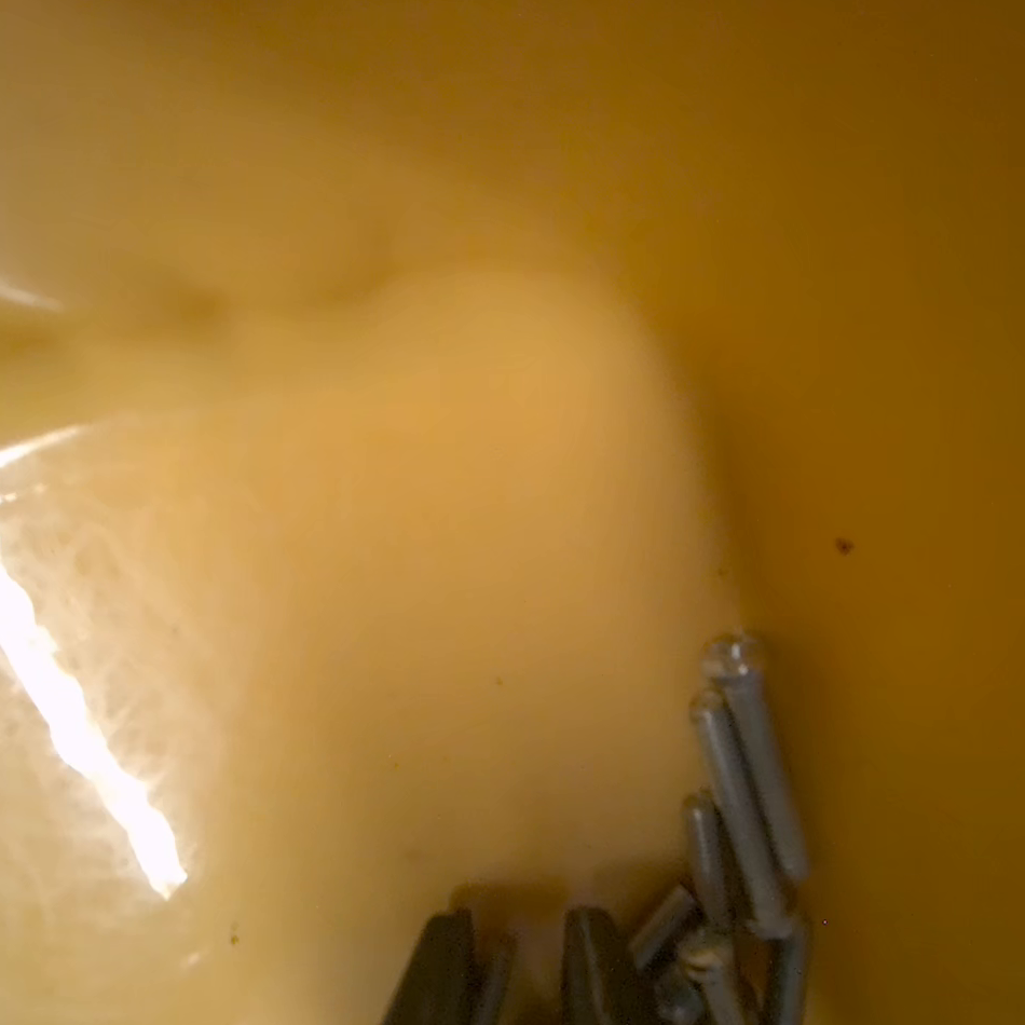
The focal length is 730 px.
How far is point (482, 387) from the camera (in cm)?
8.4
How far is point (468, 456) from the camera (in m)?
0.086
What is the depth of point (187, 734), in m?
0.088
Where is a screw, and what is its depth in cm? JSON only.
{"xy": [730, 663], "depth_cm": 9.5}
